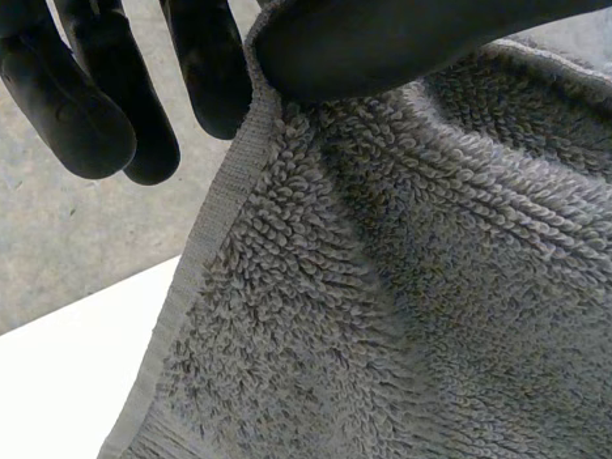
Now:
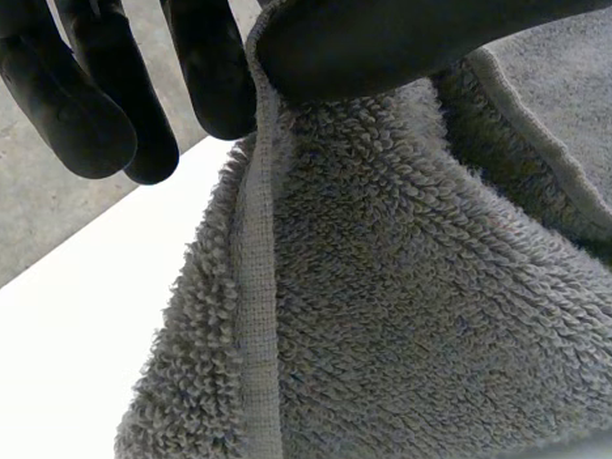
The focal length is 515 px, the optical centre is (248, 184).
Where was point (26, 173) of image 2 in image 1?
[112, 204]
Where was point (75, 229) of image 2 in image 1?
[143, 267]
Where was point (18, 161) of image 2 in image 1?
[108, 191]
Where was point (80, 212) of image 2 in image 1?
[152, 252]
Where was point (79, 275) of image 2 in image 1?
[139, 323]
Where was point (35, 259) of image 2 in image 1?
[100, 288]
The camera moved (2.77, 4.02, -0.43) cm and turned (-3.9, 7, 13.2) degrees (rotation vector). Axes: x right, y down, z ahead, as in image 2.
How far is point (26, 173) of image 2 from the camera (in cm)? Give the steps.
Match in image 1: (112, 204)
Lens distortion: small
Corrected for the turn = (112, 204) rotated by (3.9, -7, -13.2) degrees = (48, 208)
Disparity in y = 208 - 173 = 35 px
Pixels from centre = 208 - 184 = 24 px
Depth = (focal length * move down - pixels from centre * move ahead) / disparity = (515 * 4.02 - 24 * (-0.43)) / 35 = (2070.3 - (-10.32)) / 35 = 2080.62 / 35 = 59.4 cm
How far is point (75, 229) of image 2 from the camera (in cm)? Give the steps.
Match in image 1: (143, 267)
Lens distortion: small
Corrected for the turn = (143, 267) rotated by (3.9, -7, -13.2) degrees = (96, 263)
Disparity in y = 263 - 229 = 34 px
Pixels from centre = 263 - 184 = 79 px
Depth = (focal length * move down - pixels from centre * move ahead) / disparity = (515 * 4.02 - 79 * (-0.43)) / 34 = (2070.3 - (-33.97)) / 34 = 2104.27 / 34 = 61.9 cm
